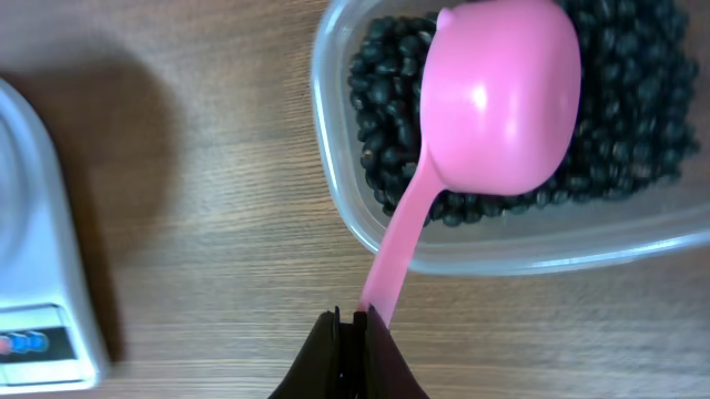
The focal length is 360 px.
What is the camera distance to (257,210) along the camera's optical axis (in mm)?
216

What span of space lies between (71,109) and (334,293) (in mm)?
203

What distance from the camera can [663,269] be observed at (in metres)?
0.186

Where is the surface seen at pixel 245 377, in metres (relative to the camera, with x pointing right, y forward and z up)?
(-0.068, 0.229, -0.115)

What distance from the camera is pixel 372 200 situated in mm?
148

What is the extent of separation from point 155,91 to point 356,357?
8.18 inches

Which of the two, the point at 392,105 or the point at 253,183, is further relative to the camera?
the point at 253,183

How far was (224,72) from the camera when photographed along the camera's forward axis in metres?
0.209

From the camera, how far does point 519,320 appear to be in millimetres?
200

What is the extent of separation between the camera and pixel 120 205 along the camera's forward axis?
229 millimetres

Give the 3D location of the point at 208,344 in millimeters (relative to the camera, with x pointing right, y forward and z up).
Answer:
(-92, 231, -94)

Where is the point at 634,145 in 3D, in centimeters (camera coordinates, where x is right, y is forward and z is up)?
(11.8, 14.8, 2.2)

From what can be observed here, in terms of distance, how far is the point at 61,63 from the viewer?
0.224m

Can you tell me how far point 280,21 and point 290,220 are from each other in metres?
0.113

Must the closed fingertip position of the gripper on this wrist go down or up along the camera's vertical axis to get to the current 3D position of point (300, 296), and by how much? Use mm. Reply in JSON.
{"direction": "down", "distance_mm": 24}

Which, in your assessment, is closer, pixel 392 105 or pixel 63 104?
pixel 392 105

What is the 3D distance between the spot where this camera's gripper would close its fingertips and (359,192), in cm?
5.8

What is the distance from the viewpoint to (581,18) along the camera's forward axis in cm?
14.5

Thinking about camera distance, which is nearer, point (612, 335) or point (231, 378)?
point (612, 335)

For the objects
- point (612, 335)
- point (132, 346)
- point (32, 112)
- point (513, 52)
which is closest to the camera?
point (513, 52)

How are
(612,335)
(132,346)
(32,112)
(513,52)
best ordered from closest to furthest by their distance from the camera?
(513,52) < (612,335) < (32,112) < (132,346)

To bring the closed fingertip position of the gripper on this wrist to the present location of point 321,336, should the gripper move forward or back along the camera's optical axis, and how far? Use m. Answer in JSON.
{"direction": "back", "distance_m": 0.018}

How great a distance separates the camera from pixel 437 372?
21.0cm

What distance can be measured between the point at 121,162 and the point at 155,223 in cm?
4.4

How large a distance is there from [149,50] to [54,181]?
99 millimetres

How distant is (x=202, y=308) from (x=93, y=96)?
0.150m

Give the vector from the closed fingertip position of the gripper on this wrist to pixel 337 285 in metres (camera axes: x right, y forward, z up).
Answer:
(-0.008, 0.119, -0.016)
